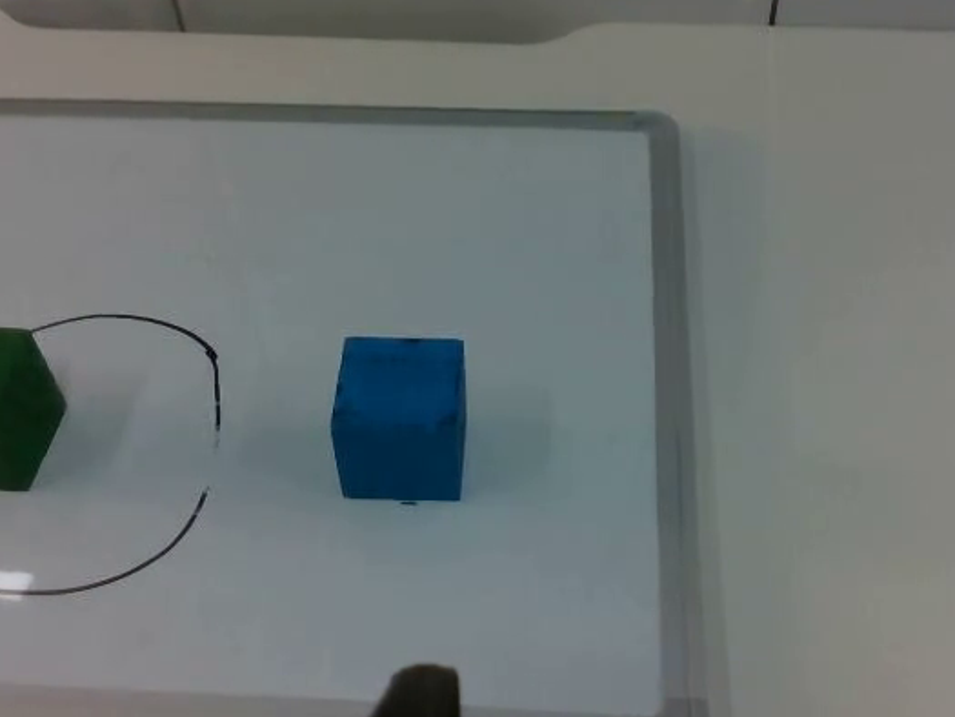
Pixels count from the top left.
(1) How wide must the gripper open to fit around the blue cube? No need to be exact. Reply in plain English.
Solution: In reality, the blue cube is 52 mm wide.
